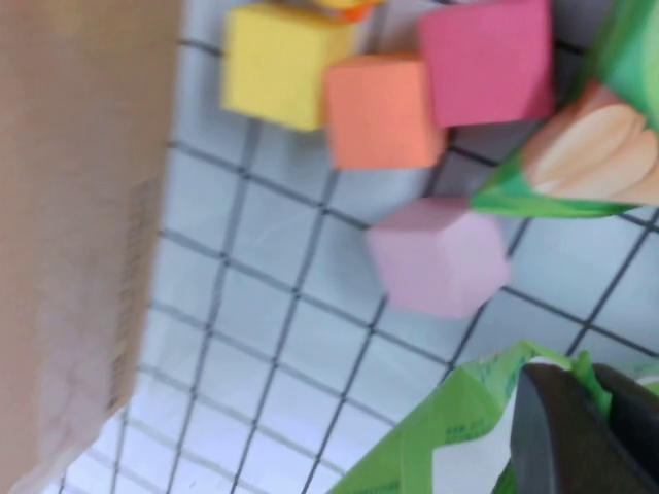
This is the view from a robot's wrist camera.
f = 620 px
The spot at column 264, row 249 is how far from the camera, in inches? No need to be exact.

Roughly 12 in

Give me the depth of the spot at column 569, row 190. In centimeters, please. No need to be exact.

Roughly 18 cm

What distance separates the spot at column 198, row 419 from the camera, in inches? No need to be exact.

Roughly 14 in

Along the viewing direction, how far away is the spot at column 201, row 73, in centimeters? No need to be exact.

Roughly 27 cm

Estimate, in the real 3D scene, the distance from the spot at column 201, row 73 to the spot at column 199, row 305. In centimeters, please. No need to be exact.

Roughly 12 cm

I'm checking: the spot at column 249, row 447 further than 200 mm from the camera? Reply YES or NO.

YES

